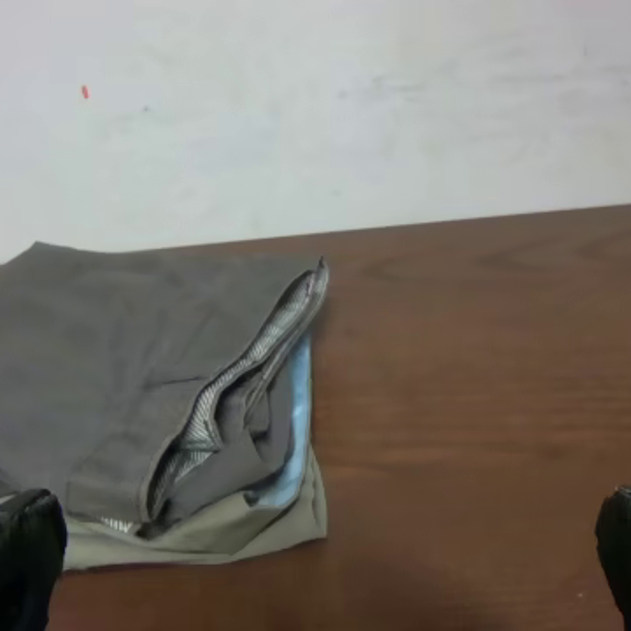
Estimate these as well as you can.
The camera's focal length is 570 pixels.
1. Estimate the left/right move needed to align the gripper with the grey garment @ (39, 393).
From here, 15.8 centimeters to the left.
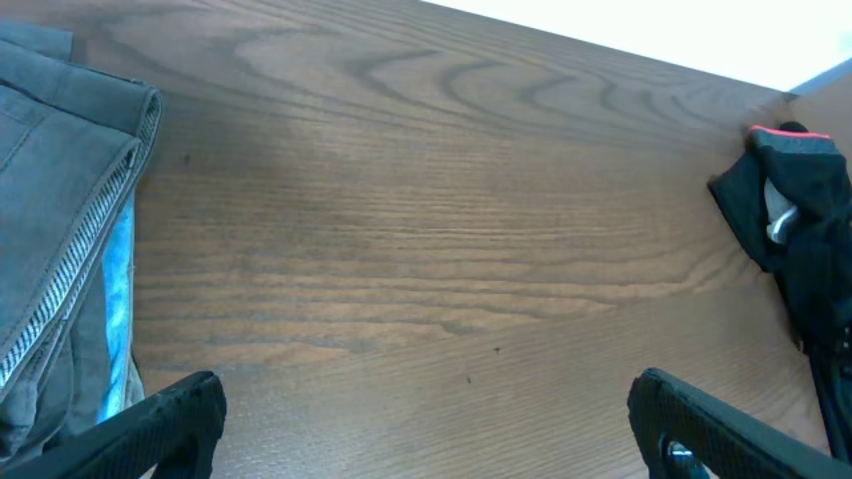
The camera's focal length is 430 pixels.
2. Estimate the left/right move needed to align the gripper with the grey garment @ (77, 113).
From here, 19.0 centimeters to the left.
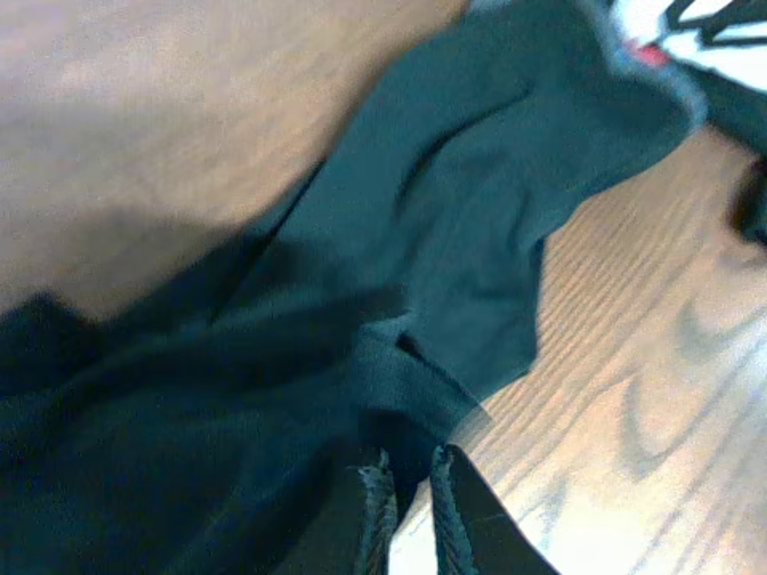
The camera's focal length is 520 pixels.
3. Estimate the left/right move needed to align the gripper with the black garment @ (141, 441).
From here, 12.8 centimeters to the left.
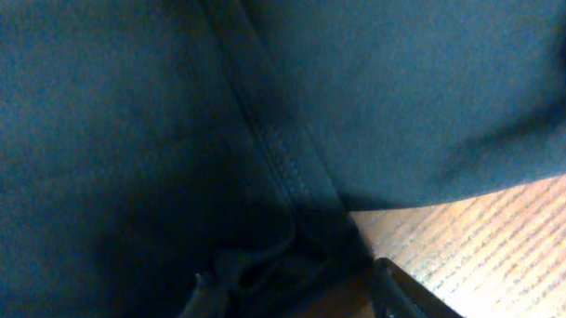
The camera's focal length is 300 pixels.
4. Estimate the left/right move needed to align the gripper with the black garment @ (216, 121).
From here, 2.5 centimeters to the left.
